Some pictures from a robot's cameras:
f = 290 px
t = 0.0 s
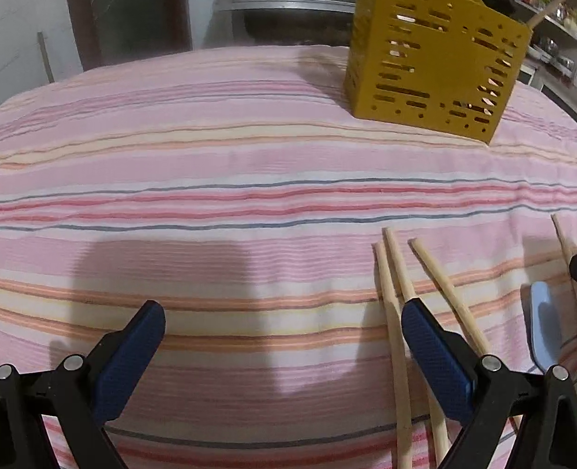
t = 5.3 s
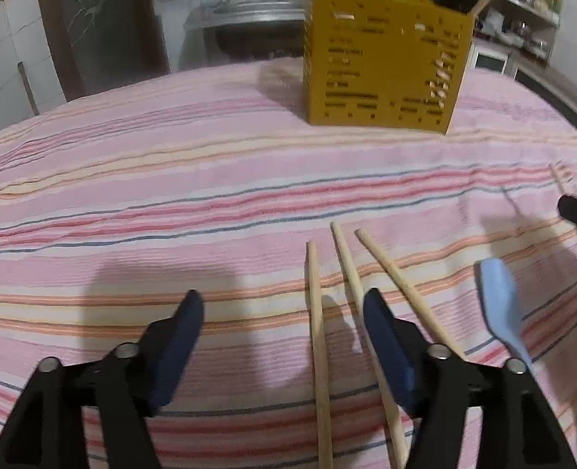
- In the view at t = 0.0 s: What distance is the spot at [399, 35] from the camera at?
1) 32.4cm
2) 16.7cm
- 2) 16.7cm
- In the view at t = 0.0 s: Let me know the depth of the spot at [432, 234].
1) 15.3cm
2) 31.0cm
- 1) 15.3cm
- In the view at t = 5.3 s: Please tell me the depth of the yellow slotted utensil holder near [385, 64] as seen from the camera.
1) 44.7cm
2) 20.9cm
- 2) 20.9cm
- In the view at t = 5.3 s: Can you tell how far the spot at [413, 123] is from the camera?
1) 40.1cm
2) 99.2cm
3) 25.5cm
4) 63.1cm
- 3) 25.5cm
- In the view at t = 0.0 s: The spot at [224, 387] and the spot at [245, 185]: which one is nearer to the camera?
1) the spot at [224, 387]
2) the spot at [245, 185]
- 1) the spot at [224, 387]
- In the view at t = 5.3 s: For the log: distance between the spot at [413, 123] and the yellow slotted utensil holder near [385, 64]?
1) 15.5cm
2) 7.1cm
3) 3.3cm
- 2) 7.1cm
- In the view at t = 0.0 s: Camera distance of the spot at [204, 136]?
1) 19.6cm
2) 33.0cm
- 1) 19.6cm
